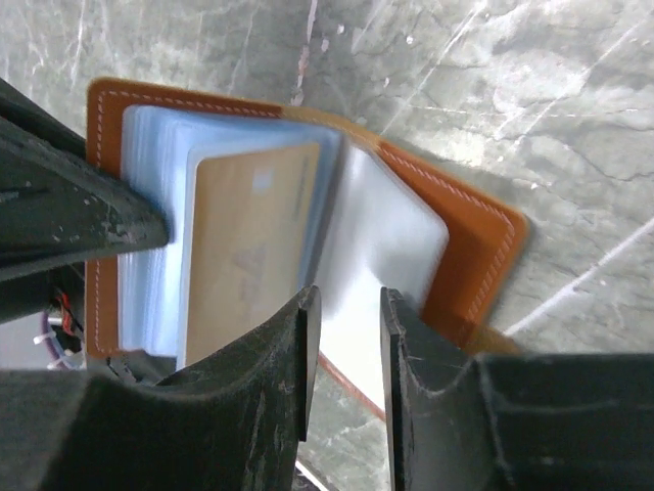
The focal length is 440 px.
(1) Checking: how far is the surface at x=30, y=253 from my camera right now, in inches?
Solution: 5.5 inches
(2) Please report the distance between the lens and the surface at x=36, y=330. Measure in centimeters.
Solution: 46.8 centimeters
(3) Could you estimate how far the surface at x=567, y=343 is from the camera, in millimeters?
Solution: 129 millimeters
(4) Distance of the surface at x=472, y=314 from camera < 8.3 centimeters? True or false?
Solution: false
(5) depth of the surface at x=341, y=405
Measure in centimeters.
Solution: 20.6 centimeters
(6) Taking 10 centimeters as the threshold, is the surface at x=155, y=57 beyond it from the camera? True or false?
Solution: true
